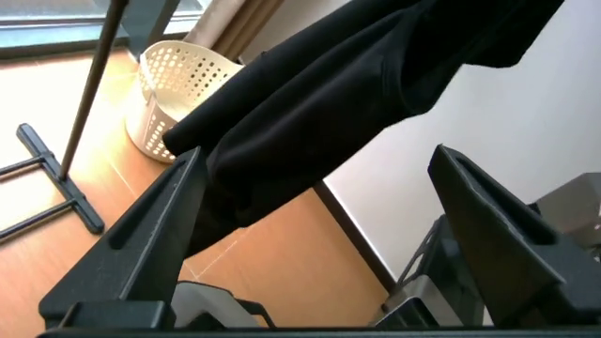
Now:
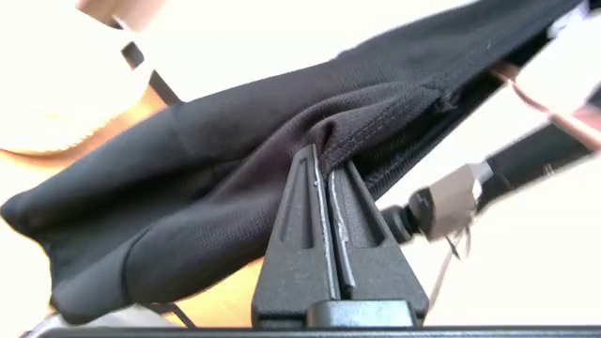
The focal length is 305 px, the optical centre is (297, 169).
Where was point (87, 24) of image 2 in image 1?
[215, 59]
